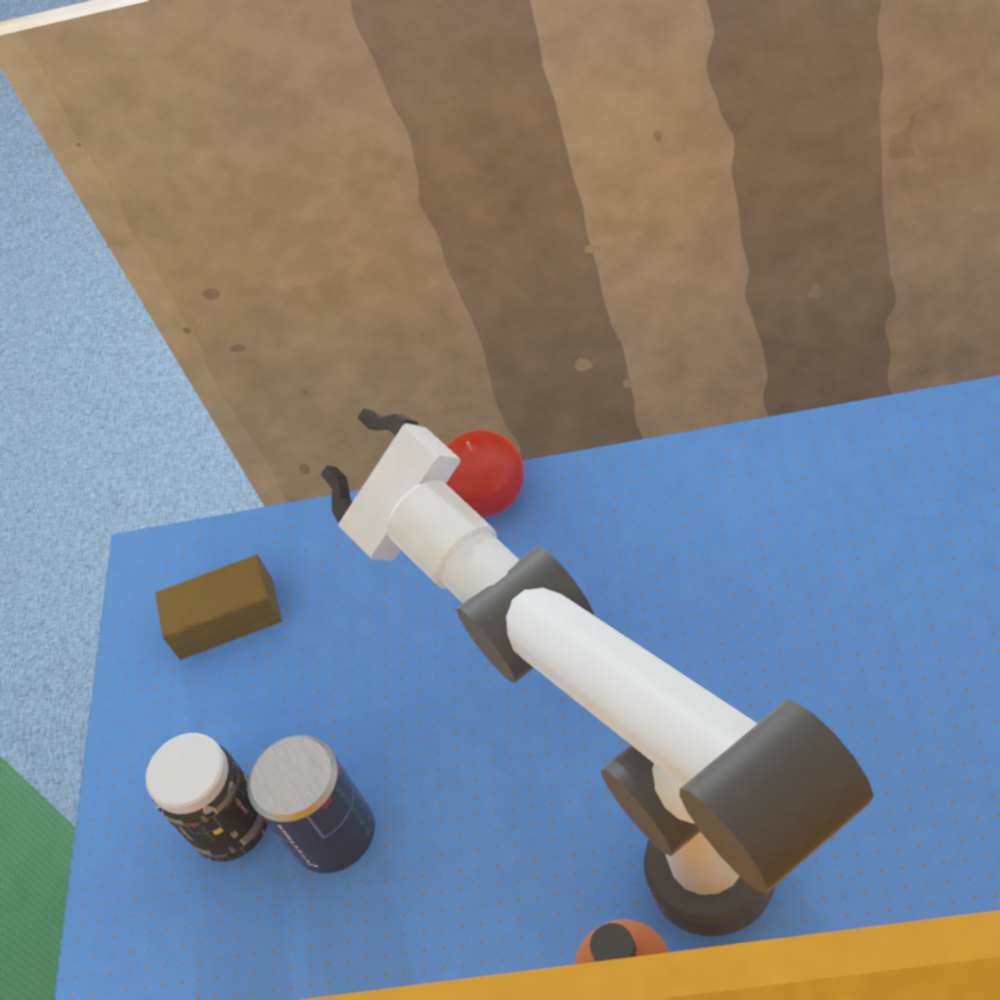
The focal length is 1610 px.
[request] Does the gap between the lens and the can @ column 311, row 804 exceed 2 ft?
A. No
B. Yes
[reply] B
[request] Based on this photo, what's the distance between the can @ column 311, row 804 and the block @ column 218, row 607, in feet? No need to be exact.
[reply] 1 ft
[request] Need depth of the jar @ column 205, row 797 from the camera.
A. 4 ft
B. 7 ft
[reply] A
